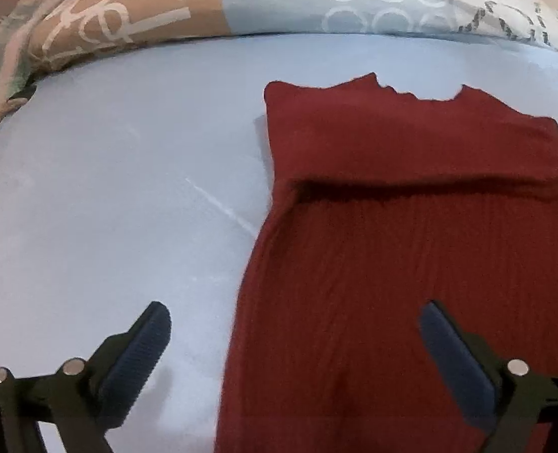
Pixel (93, 188) has a depth from the camera of 0.296 metres.
The actual distance between pixel (302, 155) and pixel (93, 188) is close to 0.229 metres.
From pixel (60, 248) to pixel (267, 207) it is 0.209 metres.
From where the picture was taken, pixel (308, 310) is about 0.193 metres away.
Pixel (491, 162) lies at a distance from pixel (308, 310) of about 0.227 metres.
Pixel (60, 248) is at a depth of 0.248 metres.
